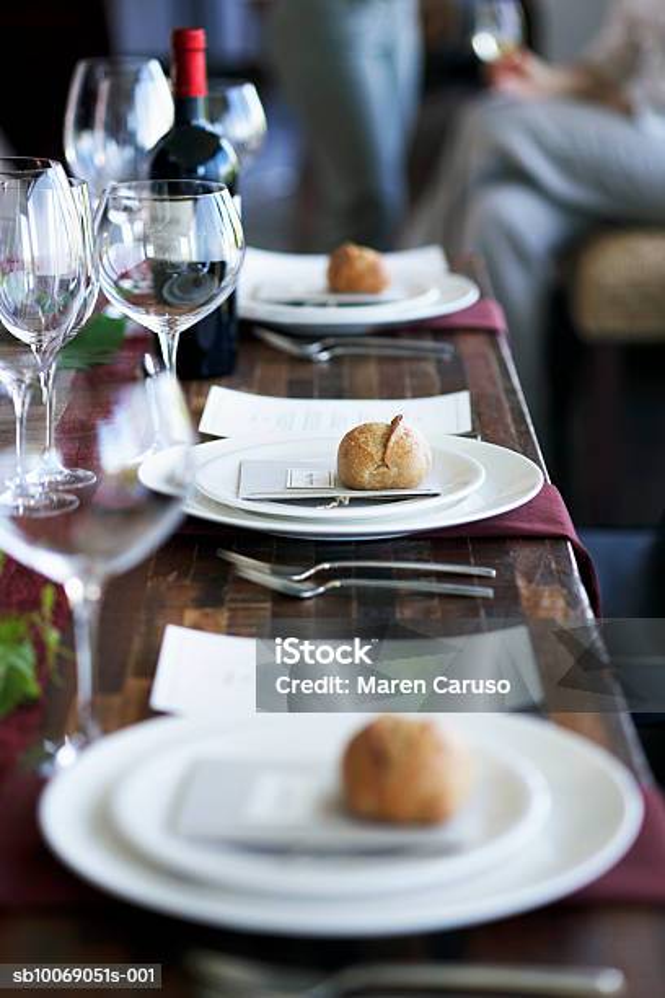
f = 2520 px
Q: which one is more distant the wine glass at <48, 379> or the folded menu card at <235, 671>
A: the wine glass
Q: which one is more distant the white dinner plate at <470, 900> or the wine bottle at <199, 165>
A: the wine bottle
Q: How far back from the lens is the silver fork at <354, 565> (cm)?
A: 158.7 centimeters
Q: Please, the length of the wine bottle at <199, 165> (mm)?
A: 289 millimeters
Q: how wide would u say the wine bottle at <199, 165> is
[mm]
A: 68 millimeters
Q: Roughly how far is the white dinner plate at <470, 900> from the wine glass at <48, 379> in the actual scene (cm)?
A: 75.9 centimeters
